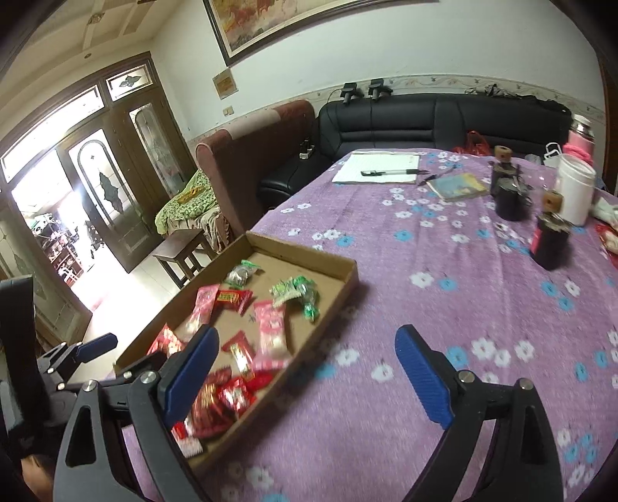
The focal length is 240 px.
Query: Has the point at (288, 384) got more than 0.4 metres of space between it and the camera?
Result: no
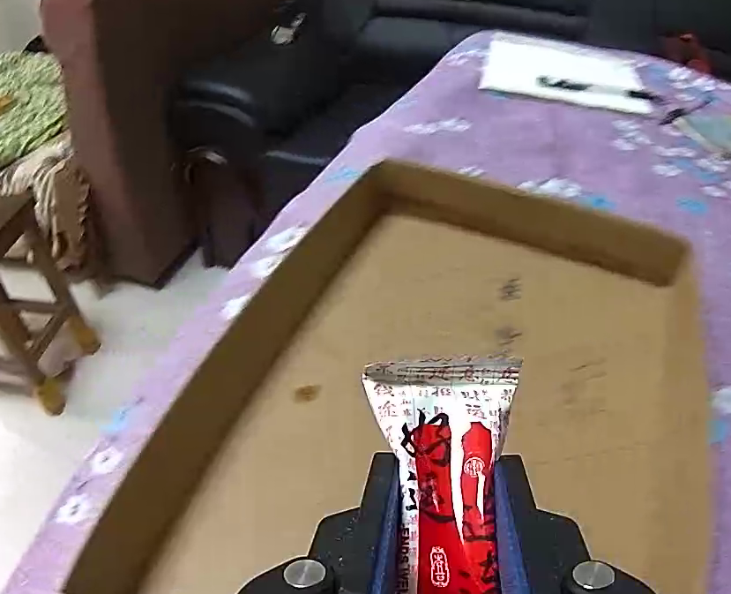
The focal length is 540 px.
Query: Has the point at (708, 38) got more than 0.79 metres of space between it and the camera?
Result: yes
